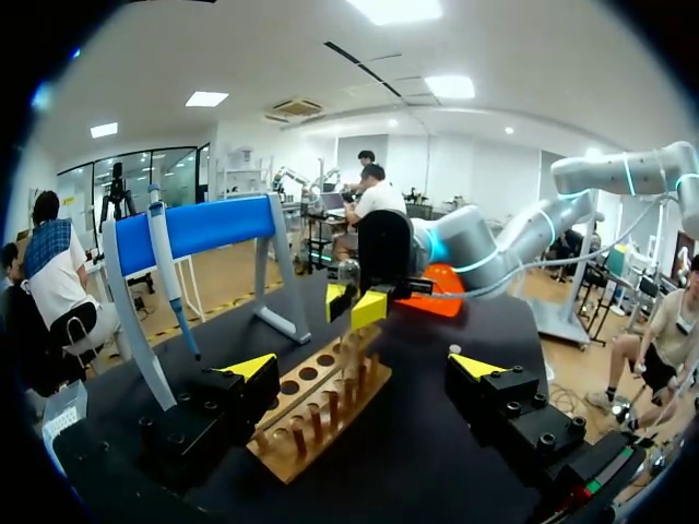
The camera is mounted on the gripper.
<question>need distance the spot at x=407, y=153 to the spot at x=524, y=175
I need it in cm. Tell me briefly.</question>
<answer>About 277 cm apart.</answer>
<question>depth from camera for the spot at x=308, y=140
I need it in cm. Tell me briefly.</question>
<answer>I'd say 531 cm.</answer>
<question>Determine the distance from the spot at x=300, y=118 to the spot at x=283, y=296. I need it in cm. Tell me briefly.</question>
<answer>The distance is about 492 cm.</answer>
